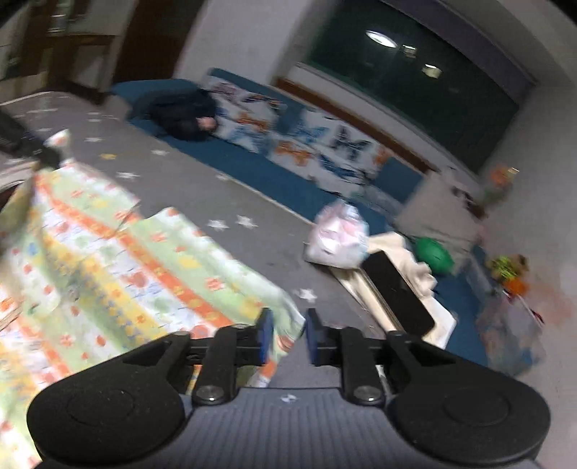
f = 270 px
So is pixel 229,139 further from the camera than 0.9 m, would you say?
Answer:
Yes
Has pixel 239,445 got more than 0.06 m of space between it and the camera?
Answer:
No
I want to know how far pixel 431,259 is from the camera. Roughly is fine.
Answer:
1.4 m
